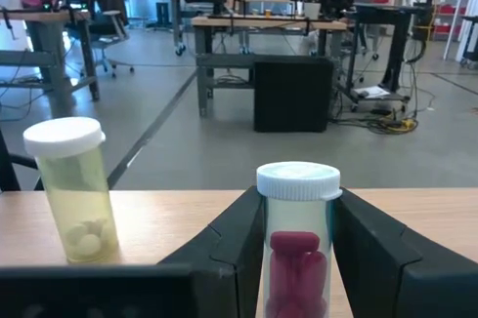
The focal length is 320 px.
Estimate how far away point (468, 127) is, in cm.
296.1
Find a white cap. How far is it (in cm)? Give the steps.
Position in the image: (290, 180)
Edges: (257, 181), (339, 181)
Span in the image = 339 - 257 = 82 px
Physical span ≈ 2.5 cm
Distance = focal length · physical span / span in the image = 320 · 2.5 / 82 = 9.8 cm
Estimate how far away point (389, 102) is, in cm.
331.4
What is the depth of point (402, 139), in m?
2.613
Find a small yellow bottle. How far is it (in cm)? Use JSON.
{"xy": [65, 139], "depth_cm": 12.7}
